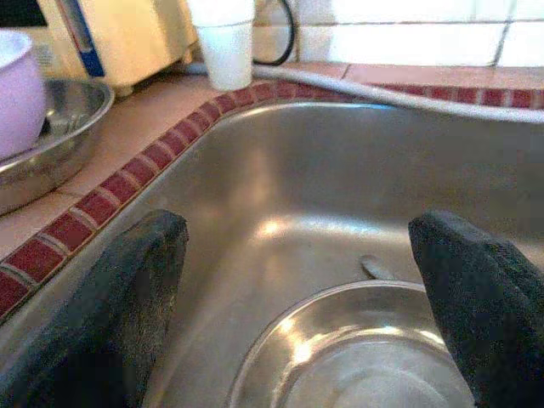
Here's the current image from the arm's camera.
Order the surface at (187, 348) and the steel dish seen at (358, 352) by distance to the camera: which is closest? steel dish seen at (358, 352)
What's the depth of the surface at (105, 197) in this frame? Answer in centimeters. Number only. 18.6
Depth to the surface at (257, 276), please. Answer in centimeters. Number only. 31.1
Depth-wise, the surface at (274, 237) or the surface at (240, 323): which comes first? surface at (240, 323)
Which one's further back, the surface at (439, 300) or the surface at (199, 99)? surface at (199, 99)
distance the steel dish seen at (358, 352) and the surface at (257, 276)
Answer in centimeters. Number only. 12.6
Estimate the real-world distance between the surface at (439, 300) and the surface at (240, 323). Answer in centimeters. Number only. 21.4
